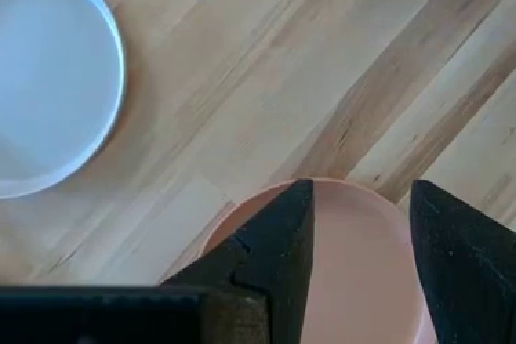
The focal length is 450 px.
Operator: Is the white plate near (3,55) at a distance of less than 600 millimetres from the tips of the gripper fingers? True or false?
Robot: True.
